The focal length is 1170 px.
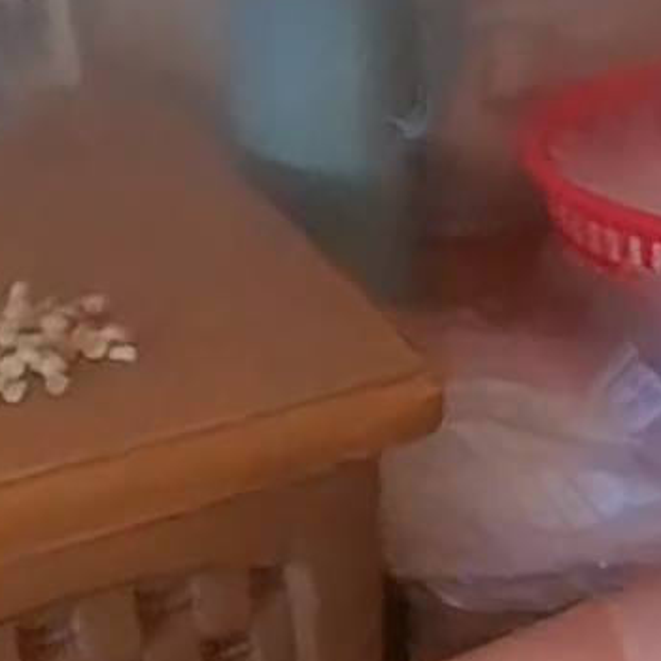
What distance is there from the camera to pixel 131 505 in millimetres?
458

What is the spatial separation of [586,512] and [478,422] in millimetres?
96

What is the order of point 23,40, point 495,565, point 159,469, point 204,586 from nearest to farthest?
point 159,469 → point 204,586 → point 495,565 → point 23,40

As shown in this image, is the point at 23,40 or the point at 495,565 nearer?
the point at 495,565

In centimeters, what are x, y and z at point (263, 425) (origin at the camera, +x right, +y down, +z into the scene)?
(-2.7, 3.9, 47.5)

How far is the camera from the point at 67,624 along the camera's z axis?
489 millimetres

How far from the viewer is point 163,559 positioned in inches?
19.08

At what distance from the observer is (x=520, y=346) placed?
806mm

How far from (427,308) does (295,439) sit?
383 mm

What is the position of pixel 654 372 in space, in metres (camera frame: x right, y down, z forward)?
(0.193, 0.026, 0.708)

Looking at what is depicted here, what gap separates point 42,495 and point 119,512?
0.033 metres

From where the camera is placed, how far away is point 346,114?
2.452 feet

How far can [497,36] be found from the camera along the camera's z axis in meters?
1.125

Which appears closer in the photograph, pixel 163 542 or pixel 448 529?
pixel 163 542

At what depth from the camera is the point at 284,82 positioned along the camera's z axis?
30.30 inches

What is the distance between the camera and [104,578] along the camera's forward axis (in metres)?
0.480

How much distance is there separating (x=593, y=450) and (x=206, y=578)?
283 millimetres

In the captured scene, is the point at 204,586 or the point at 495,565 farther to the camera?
the point at 495,565

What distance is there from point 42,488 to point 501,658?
195 mm

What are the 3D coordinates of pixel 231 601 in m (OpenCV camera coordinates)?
(-0.045, 0.124, 0.525)

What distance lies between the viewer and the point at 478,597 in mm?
585

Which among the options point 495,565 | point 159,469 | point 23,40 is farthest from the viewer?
point 23,40
